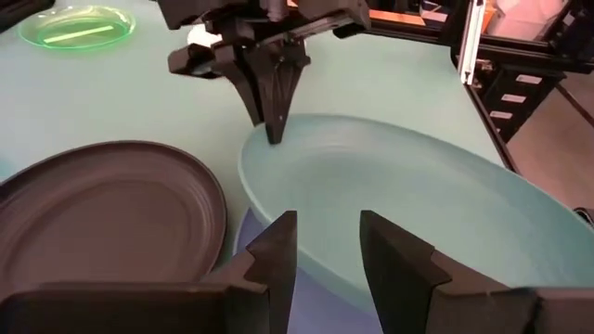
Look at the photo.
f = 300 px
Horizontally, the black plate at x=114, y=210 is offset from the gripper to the left.
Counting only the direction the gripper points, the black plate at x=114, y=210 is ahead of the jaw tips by 14.6 centimeters.
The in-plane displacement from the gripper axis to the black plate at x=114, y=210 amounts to 18.0 centimeters left and 7.2 centimeters down.
